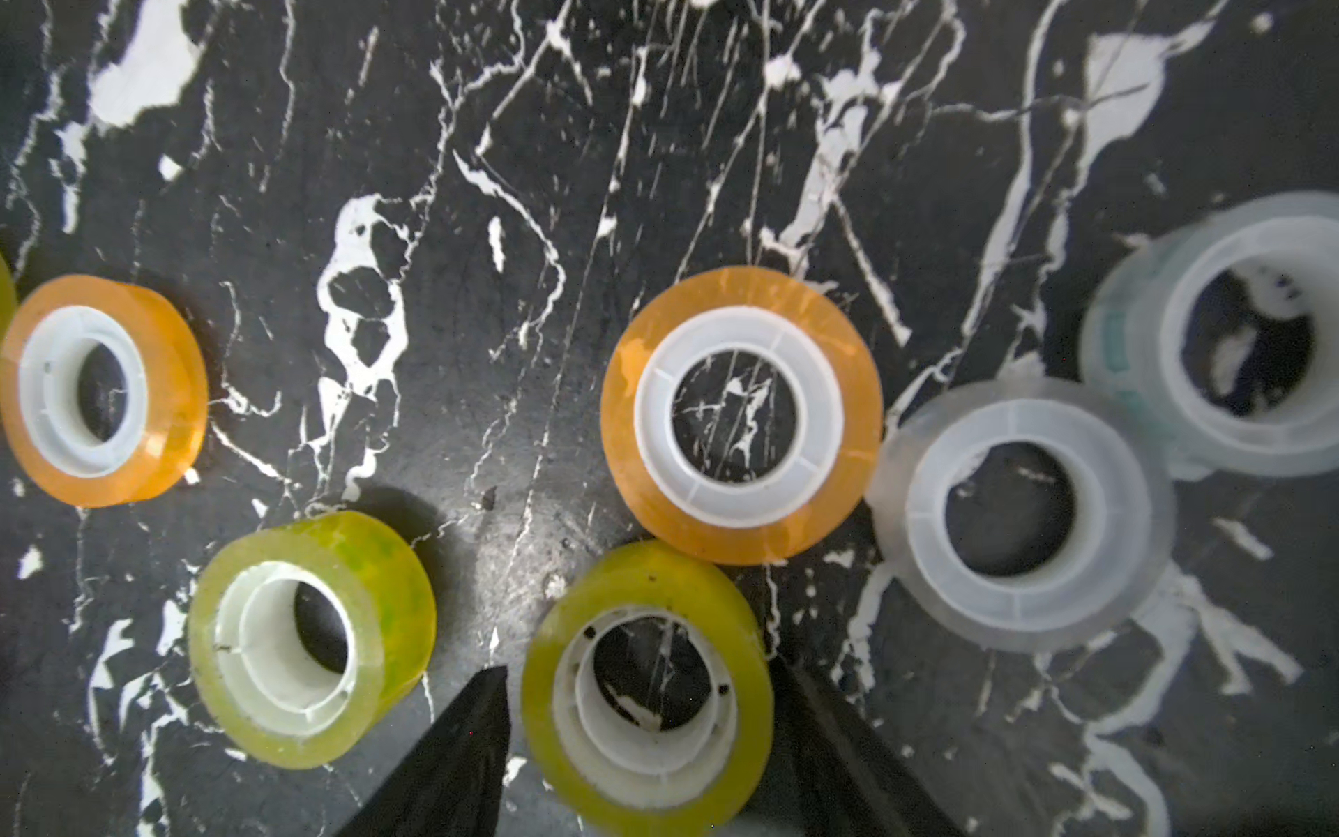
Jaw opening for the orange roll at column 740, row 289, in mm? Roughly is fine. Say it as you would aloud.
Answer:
fifty-four millimetres
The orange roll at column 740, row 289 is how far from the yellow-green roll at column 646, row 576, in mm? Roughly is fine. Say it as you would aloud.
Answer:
fifty-four millimetres
